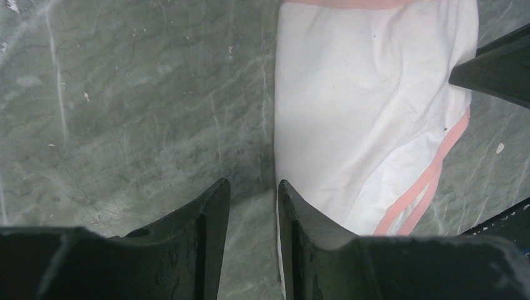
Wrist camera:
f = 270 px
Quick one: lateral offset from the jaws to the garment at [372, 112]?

I'd say 3.0 inches right.

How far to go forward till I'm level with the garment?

Close to 2.0 inches.

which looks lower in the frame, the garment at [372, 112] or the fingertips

The fingertips are lower in the frame.

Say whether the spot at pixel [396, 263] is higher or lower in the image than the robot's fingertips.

The spot at pixel [396, 263] is lower in the image.

